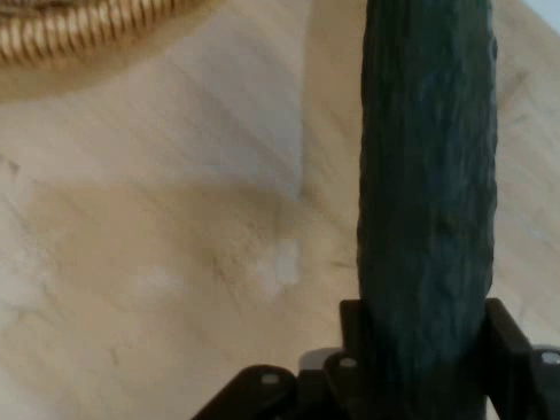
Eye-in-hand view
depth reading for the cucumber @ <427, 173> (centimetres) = 16
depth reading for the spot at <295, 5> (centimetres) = 28
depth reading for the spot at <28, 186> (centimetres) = 26
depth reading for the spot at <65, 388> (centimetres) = 25
